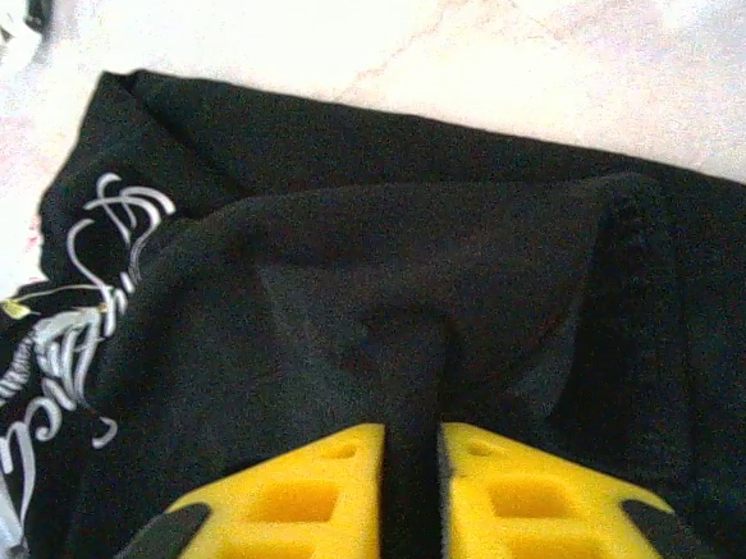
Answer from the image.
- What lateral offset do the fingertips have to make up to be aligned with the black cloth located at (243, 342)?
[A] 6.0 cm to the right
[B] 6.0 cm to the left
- B
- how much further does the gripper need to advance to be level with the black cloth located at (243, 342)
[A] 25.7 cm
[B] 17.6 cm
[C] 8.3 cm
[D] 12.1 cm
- C
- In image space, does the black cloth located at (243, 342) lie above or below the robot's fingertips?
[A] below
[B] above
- B
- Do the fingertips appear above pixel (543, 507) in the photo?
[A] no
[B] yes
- B
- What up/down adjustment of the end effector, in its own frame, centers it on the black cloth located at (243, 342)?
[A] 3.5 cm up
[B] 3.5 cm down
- B
